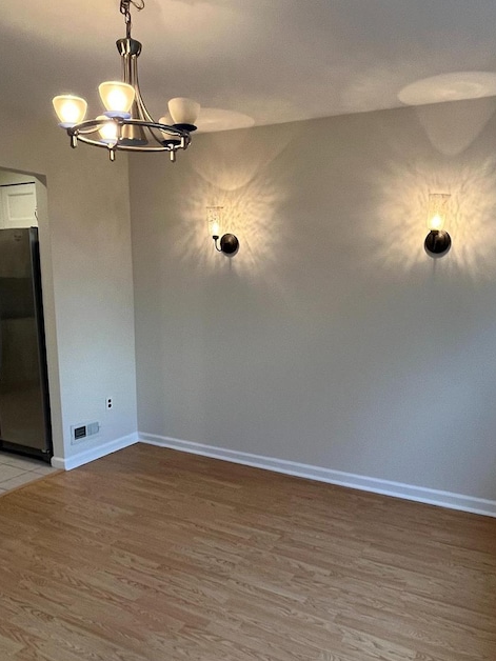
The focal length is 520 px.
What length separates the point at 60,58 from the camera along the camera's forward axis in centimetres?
264

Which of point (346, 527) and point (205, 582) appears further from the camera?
point (346, 527)

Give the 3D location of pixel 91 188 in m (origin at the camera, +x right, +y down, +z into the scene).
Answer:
(-1.20, -1.07, 4.17)

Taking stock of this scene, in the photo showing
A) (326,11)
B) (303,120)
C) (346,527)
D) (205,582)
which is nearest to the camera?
(326,11)

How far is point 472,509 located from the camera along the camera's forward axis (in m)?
3.28

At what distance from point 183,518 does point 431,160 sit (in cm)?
269

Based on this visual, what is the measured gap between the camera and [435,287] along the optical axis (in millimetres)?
3296

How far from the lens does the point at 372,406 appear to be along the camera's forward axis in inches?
141

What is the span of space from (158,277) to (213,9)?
8.22 feet

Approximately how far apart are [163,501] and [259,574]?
3.53 ft

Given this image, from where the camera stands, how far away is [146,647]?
208 centimetres

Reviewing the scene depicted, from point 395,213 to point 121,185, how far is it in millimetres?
2275

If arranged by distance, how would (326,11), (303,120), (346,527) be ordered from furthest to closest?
(303,120) > (346,527) > (326,11)

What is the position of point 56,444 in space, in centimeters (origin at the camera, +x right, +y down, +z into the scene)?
(-150, 90, 410)

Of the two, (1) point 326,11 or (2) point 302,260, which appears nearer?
(1) point 326,11

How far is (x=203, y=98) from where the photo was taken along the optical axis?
3.21 m

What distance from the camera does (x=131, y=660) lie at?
6.60ft

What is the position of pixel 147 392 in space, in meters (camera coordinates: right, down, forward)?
(-0.88, 0.55, 4.62)

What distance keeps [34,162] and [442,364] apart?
3.05 metres

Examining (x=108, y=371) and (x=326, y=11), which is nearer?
(x=326, y=11)

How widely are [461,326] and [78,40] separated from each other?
2544 millimetres

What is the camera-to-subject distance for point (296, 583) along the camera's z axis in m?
2.53

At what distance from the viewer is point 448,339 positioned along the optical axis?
328 centimetres
